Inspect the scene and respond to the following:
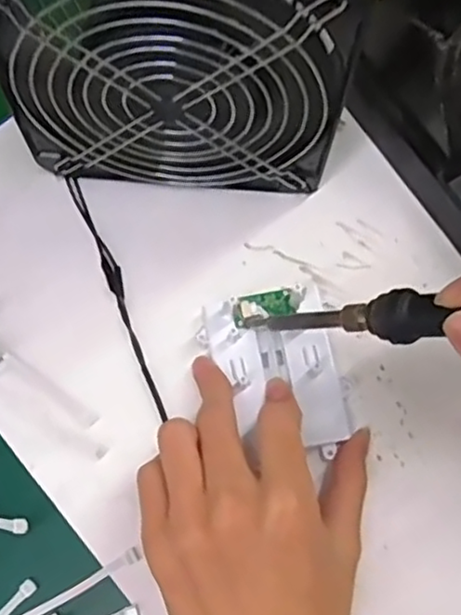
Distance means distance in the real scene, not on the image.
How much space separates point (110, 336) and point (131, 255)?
4.7 cm

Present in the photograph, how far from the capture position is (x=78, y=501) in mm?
319

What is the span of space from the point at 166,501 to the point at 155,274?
0.133 m

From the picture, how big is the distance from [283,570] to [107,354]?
5.79 inches

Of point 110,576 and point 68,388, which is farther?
point 68,388

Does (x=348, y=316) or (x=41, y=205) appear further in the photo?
(x=41, y=205)

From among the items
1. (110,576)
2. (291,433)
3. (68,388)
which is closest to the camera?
(291,433)

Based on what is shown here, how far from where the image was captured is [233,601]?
25.3 centimetres

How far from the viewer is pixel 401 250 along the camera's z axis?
0.365m

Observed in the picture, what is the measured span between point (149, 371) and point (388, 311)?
0.125 metres

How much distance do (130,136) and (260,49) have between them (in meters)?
0.085

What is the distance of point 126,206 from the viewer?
1.227 ft

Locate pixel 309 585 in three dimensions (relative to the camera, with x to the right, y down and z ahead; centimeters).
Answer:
(3.1, 10.7, 25.1)

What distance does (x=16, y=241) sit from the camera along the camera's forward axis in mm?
368

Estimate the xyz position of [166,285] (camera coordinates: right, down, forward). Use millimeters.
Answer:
(-34, -11, 360)

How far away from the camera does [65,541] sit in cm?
31.2

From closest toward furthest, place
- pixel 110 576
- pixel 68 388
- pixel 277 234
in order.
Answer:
pixel 110 576
pixel 68 388
pixel 277 234

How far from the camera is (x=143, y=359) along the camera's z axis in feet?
1.129

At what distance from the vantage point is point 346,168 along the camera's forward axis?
1.251 ft

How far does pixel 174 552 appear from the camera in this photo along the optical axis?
0.853 ft

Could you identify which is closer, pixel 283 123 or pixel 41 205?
pixel 283 123

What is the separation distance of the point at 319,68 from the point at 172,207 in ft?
0.403

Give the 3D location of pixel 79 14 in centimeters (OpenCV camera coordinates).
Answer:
(-5.7, -10.7, 26.2)
